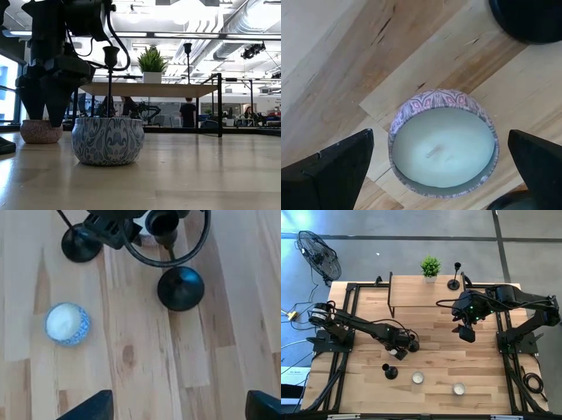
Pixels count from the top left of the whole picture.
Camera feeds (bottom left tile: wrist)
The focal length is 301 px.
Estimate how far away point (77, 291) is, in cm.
47.6
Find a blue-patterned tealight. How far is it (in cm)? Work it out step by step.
Pixel: (68, 323)
Opposite edges: (46, 324), (90, 324)
Size in the image = 90 - 46 = 44 px
Physical size ≈ 6.4 cm
Distance = focal length · physical size / size in the image = 301 · 6.4 / 44 = 43.8 cm
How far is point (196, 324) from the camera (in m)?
0.43
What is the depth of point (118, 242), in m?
0.35
